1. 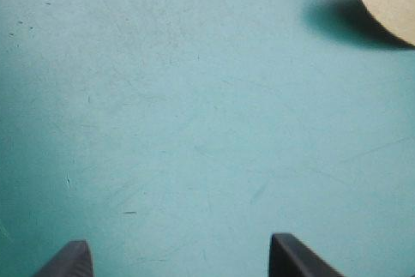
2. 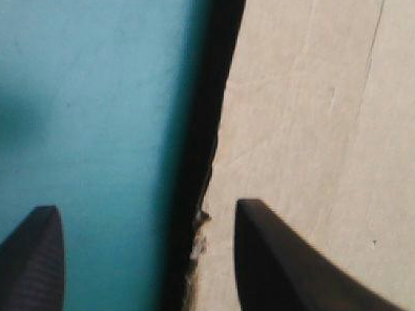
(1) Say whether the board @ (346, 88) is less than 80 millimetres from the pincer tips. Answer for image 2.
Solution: no
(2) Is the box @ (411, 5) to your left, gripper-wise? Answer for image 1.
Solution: no
